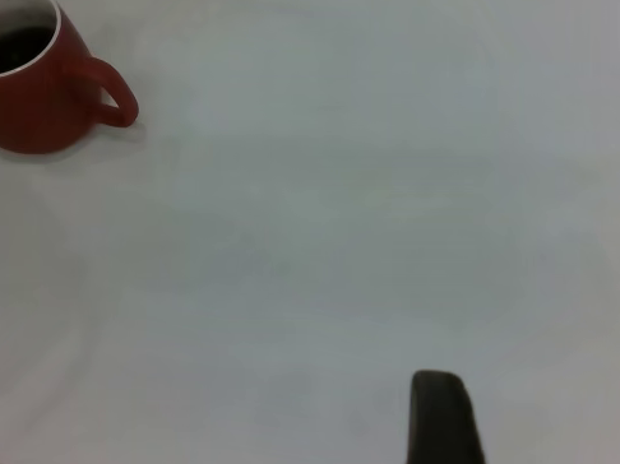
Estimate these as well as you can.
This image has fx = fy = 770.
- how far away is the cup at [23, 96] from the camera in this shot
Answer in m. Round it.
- 0.52 m
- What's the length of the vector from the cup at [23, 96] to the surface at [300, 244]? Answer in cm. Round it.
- 21 cm
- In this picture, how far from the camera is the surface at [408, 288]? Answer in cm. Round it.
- 53 cm
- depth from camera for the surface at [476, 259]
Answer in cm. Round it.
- 54 cm
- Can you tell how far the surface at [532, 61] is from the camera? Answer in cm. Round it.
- 61 cm
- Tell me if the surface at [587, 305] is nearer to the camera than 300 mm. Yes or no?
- No
